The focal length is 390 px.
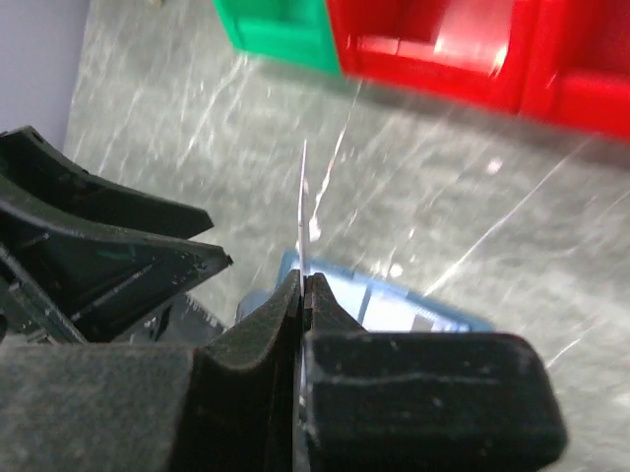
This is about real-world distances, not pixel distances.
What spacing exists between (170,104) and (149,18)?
0.409ft

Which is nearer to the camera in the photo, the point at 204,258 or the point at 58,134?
the point at 204,258

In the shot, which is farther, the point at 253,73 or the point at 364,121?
the point at 253,73

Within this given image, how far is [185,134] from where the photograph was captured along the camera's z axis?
1.383 ft

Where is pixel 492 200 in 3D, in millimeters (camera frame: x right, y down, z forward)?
(105, -21, 239)

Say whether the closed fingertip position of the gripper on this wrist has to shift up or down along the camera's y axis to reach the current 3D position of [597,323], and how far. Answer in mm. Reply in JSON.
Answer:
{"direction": "down", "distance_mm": 32}

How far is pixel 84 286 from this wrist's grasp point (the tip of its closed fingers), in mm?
123

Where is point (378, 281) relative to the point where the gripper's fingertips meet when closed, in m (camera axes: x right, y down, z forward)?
(0.044, 0.019, 0.133)

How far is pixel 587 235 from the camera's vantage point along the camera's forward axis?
210 mm

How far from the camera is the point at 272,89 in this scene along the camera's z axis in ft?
1.14

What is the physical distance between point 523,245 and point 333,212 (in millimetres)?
138

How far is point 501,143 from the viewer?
9.30 inches

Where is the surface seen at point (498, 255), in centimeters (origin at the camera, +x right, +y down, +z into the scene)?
(10.8, 1.3, 23.6)

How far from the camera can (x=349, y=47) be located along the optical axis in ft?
0.80

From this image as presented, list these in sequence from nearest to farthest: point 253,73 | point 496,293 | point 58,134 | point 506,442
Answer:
point 506,442 → point 496,293 → point 253,73 → point 58,134

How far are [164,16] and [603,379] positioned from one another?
529 mm

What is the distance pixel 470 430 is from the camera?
0.03m

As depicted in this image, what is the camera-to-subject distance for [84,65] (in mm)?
567

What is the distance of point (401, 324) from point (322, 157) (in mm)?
144

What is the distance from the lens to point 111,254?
0.637ft

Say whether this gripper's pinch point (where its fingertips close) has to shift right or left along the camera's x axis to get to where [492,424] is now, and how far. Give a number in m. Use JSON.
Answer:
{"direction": "right", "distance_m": 0.016}

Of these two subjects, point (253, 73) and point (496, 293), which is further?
point (253, 73)

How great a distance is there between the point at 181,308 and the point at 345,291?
219 mm

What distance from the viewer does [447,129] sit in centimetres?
25.6

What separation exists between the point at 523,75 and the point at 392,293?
15.6cm

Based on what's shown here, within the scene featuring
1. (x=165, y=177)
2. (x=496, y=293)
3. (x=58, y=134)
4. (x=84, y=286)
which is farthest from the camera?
(x=58, y=134)

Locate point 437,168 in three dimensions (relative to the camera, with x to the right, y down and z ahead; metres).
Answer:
(0.077, -0.043, 0.259)
